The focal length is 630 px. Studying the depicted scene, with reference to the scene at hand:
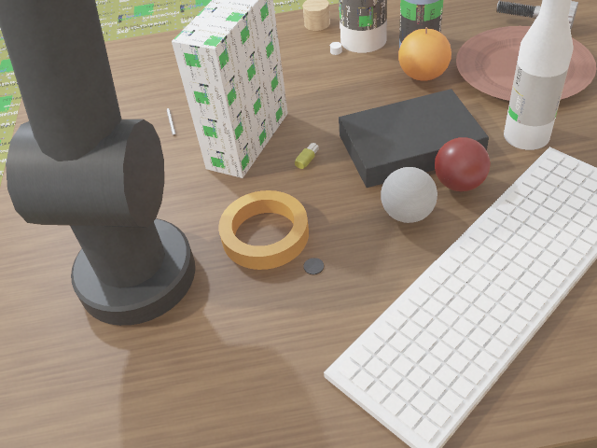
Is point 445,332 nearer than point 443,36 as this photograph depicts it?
Yes

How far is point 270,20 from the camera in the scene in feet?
2.68

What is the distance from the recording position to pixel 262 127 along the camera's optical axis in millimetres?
873

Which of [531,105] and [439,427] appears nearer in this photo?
[439,427]

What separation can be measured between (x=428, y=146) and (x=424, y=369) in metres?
0.31

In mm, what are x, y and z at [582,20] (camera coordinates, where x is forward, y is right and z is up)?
(1036, 464, 333)

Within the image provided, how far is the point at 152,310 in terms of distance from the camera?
0.70 meters

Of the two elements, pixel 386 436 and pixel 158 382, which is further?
pixel 158 382

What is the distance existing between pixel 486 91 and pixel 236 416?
578 millimetres

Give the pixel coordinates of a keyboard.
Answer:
(476, 305)

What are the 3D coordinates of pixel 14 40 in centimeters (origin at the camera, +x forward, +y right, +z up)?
(52.5, -23.5, 15.2)

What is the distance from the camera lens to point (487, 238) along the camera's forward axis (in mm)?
730

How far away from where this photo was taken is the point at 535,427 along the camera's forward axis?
0.59m

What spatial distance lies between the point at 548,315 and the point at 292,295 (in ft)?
0.90

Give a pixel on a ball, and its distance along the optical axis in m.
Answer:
(409, 194), 0.728 m

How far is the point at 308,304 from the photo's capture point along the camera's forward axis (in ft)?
2.32

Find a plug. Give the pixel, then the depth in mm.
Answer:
(306, 156), 854 mm

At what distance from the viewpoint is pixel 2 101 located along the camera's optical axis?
103.65 inches

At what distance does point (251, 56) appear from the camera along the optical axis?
79.2 centimetres

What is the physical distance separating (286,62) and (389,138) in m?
0.29
